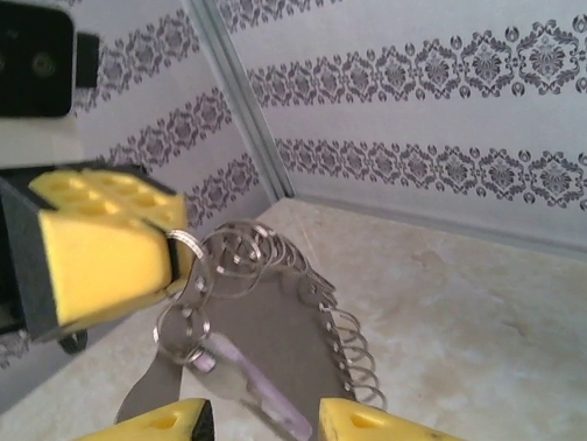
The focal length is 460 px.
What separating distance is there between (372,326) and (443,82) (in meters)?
0.294

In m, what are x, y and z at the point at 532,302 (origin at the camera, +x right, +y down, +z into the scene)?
(0.244, 0.084, 0.478)

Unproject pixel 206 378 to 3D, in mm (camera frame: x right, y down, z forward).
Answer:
(-26, 47, 132)

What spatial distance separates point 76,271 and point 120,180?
5.1 cm

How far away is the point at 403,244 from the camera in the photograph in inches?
25.08

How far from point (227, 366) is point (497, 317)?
0.417 metres

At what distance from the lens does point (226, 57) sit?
0.803m

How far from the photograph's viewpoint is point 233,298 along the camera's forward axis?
14.0cm

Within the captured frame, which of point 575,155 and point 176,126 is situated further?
point 176,126

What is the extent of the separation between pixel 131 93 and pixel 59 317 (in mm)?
674

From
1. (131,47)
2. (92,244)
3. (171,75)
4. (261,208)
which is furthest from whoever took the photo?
(261,208)

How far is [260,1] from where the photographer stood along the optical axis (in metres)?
0.692

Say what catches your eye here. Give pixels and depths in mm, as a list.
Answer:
- lilac key [245,373]: 134 mm

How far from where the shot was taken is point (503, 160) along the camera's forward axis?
1.811ft

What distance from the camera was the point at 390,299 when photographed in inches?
21.85

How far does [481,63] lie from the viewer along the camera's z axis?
507 mm

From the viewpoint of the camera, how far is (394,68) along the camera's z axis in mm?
591

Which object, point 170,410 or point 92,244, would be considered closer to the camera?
point 170,410
